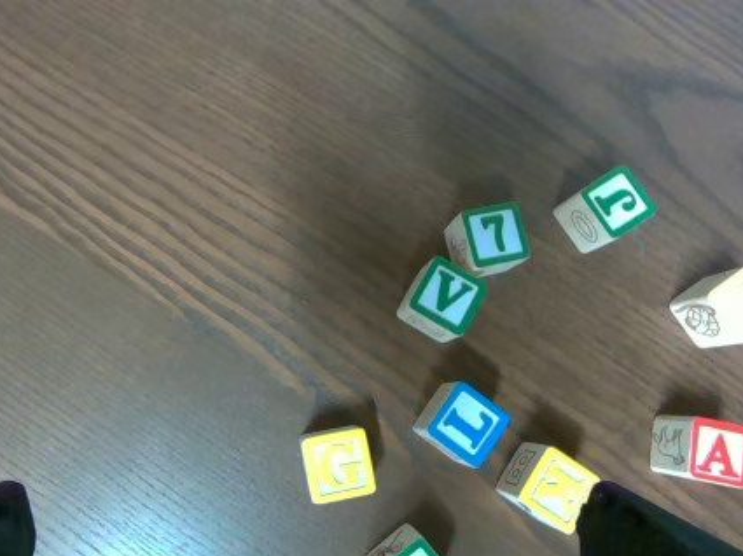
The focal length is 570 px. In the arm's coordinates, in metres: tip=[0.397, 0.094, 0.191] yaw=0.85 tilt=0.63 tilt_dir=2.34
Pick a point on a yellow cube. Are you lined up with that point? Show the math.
Yellow cube: pixel (334, 448)
Spot straight below the gripper: (275, 449)
Gap right in the picture ≈ 0.026 m
Gap up in the picture ≈ 0.002 m
Picture right, in the arm's axes = (cos(yaw), sin(yaw)) = (cos(0.85), sin(0.85)) = (0.660, 0.751)
Picture up, in the arm's axes = (-sin(yaw), cos(yaw)) = (-0.751, 0.660)
Move = gap right × picture right + gap up × picture up = 0.026 × (0.660, 0.751) + 0.002 × (-0.751, 0.660) = (0.016, 0.021) m
Target = tip + move = (0.397, 0.094) + (0.016, 0.021) = (0.413, 0.115) m
Distance to move = √(0.016² + 0.021²) = 0.026 m
Lined up (within 0.02 m)? 0.026 ≥ 0.02, so no
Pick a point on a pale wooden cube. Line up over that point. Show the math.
Pale wooden cube: pixel (726, 308)
Spot straight below the gripper: (275, 449)
Gap right in the picture ≈ 0.221 m
Gap up in the picture ≈ 0.072 m
Picture right, in the arm's axes = (cos(yaw), sin(yaw)) = (cos(0.85), sin(0.85)) = (0.660, 0.751)
Picture up, in the arm's axes = (-sin(yaw), cos(yaw)) = (-0.751, 0.660)
Move = gap right × picture right + gap up × picture up = 0.221 × (0.660, 0.751) + 0.072 × (-0.751, 0.660) = (0.092, 0.213) m
Target = tip + move = (0.397, 0.094) + (0.092, 0.213) = (0.489, 0.307) m
Distance to move = √(0.092² + 0.213²) = 0.232 m
Lined up before the move (within 0.02 m)? 0.232 ≥ 0.02, so no
